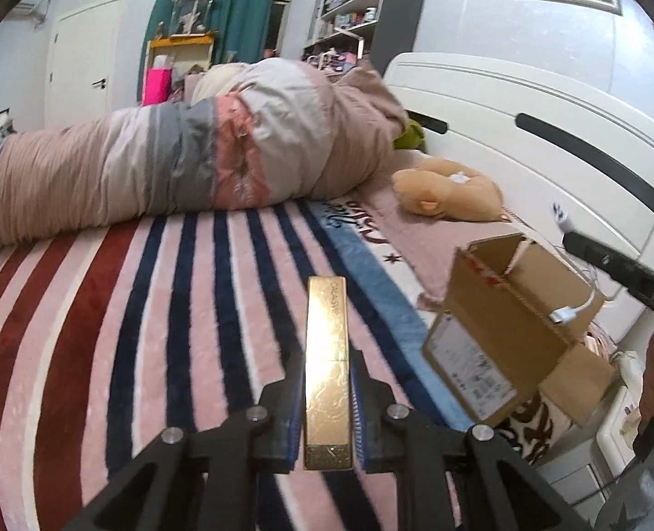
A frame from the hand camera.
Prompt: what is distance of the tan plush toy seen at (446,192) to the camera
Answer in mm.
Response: 536 mm.

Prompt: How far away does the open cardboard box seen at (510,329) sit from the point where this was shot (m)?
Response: 0.205 m.

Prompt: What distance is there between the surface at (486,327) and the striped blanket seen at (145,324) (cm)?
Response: It's about 39.9 cm.

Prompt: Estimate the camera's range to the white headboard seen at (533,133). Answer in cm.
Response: About 59.6 cm.

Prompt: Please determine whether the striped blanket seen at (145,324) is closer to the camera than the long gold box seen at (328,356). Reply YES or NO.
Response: NO

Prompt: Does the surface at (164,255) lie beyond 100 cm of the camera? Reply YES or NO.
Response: NO

